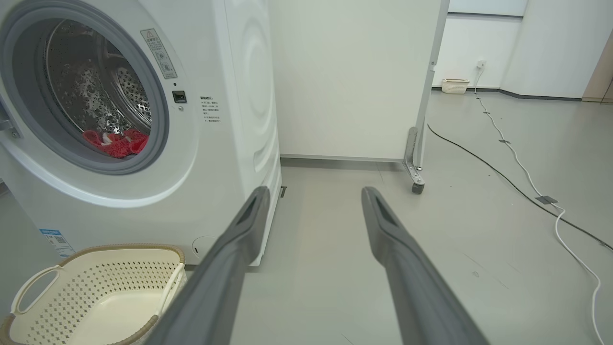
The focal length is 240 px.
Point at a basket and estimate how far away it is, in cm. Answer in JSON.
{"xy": [454, 85], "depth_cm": 284.9}
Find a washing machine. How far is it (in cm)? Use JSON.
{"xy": [109, 143], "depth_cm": 54.5}
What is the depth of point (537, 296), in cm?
56.0
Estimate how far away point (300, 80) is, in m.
0.938
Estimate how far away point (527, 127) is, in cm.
171.2
